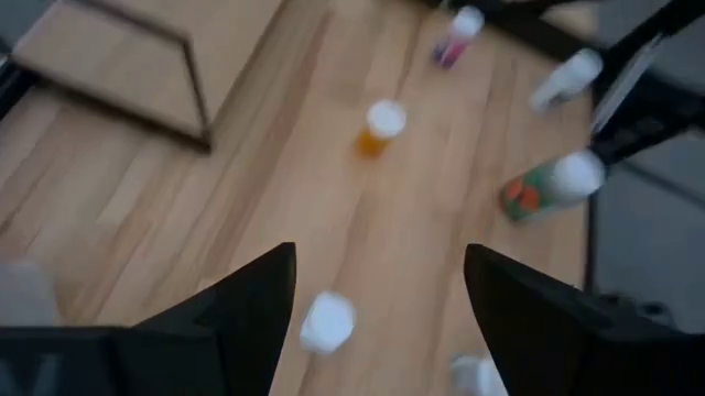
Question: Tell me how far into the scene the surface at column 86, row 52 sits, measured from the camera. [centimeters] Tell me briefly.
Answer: Roughly 37 cm.

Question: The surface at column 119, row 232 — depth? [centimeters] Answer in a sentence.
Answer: I'd say 36 cm.

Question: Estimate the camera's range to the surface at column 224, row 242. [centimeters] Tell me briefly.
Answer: Around 39 cm.

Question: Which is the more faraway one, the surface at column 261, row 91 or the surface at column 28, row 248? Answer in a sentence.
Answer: The surface at column 261, row 91, it's more distant.

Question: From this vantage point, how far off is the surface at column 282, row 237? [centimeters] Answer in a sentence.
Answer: Its depth is about 40 cm.

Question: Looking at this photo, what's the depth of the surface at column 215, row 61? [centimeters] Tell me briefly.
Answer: 40 cm.

